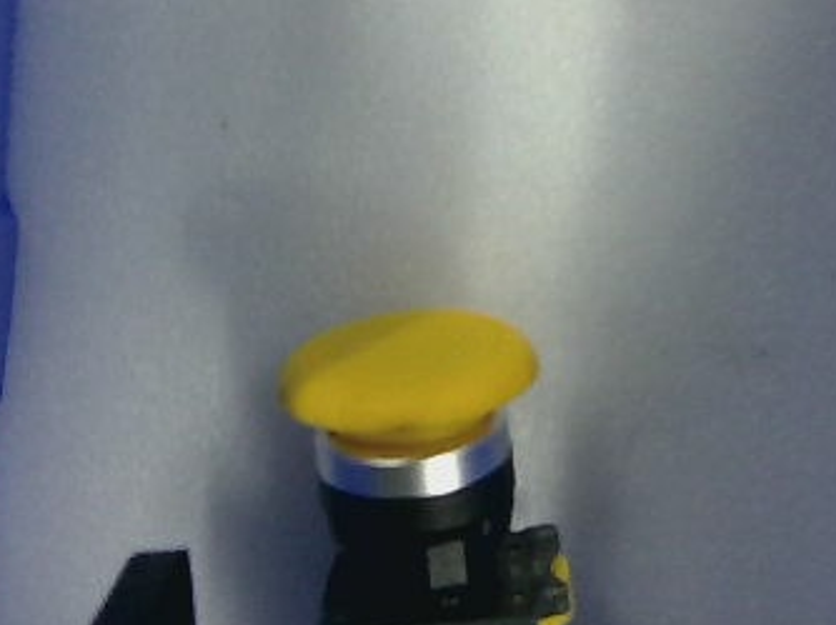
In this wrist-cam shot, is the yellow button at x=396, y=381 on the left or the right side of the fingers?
left
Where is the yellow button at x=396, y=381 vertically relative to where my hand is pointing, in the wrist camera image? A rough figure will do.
2 cm up
